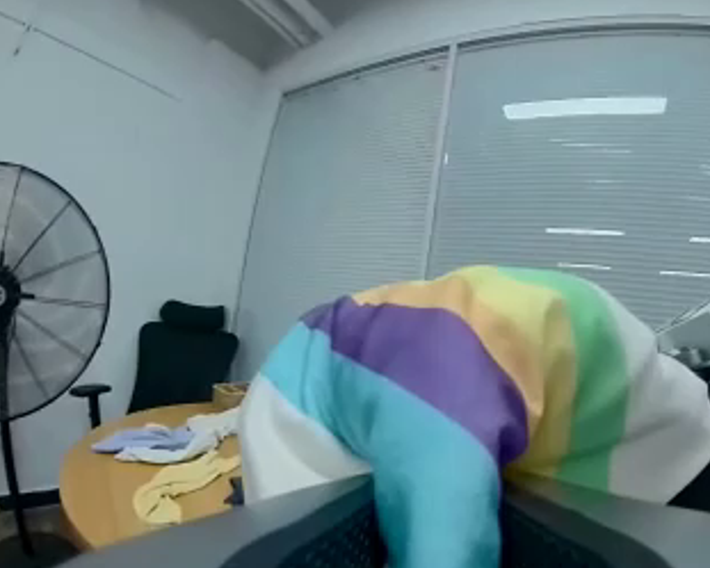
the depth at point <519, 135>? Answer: Point <519, 135> lies at roughly 108.0 centimetres from the camera.
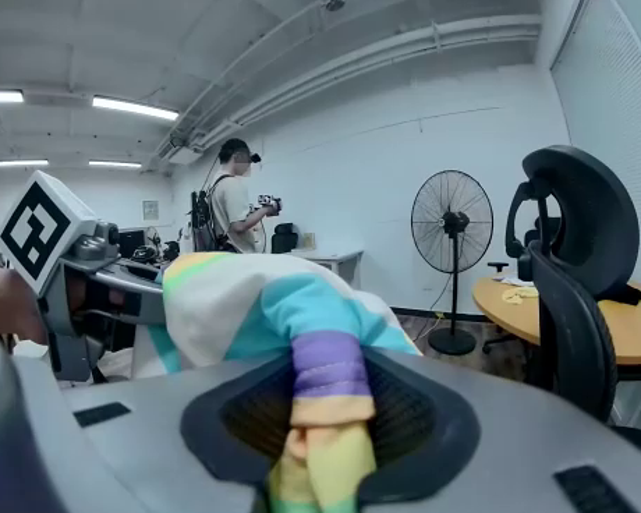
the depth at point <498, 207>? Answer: Point <498, 207> lies at roughly 148.8 centimetres from the camera.
